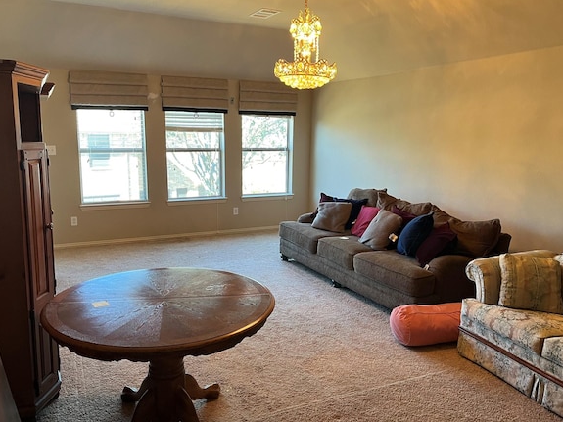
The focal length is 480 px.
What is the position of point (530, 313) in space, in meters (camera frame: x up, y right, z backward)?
(-0.65, 1.56, -3.02)

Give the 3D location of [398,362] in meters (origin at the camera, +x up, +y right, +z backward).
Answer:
(-1.03, 0.80, -3.23)

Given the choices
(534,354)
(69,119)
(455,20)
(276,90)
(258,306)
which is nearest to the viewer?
(258,306)

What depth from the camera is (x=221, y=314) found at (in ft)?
7.38

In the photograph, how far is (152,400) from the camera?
235cm

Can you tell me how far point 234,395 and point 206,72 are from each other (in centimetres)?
511

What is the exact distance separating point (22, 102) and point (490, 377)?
331 cm

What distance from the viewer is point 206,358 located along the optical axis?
324cm

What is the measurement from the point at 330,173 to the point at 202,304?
208 inches

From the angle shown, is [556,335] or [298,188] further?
[298,188]

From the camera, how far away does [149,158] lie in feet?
22.0

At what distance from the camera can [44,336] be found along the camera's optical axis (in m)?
2.61

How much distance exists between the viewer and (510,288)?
311 centimetres

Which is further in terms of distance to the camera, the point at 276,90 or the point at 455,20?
the point at 276,90

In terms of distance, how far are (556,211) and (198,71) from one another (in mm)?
4810

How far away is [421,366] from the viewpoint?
318 cm

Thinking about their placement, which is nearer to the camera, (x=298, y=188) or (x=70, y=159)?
(x=70, y=159)

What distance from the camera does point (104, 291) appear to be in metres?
2.55

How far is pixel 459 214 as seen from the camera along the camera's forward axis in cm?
513

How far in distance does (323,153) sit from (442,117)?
8.21 ft

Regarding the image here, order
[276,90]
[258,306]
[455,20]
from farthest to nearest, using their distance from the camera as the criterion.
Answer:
[276,90] → [455,20] → [258,306]

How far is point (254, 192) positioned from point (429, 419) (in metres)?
5.44

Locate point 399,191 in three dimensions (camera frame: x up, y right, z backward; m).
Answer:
(0.24, 1.47, -5.96)
